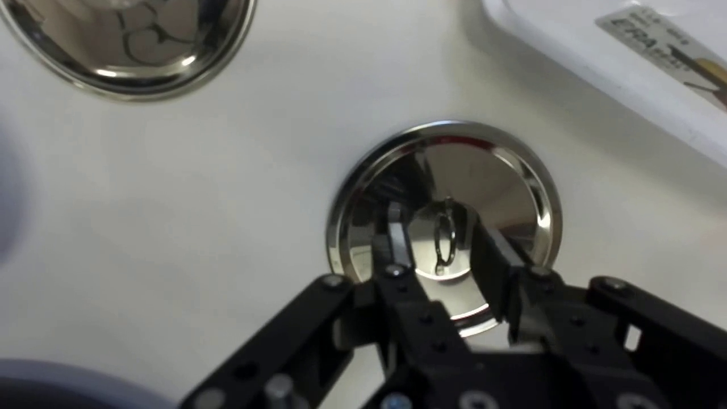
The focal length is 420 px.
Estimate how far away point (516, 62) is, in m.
0.163
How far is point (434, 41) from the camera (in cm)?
16.0
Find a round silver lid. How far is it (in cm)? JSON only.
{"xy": [134, 49], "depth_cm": 15.6}
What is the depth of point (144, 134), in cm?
16.7
